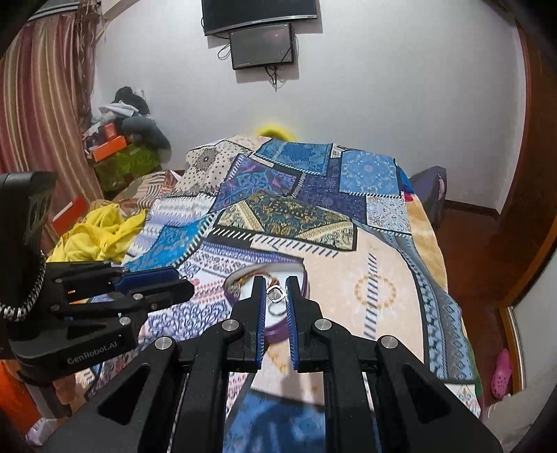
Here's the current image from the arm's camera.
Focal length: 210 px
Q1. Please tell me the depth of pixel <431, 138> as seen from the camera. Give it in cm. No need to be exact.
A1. 106 cm.

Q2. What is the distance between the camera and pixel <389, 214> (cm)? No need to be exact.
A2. 52 cm.

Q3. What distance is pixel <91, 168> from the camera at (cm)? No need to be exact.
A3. 129 cm.

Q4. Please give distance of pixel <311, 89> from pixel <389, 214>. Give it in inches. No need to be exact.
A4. 41 in.

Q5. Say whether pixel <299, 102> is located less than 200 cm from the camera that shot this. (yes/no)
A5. Yes.

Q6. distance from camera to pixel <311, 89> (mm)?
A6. 1123 mm.

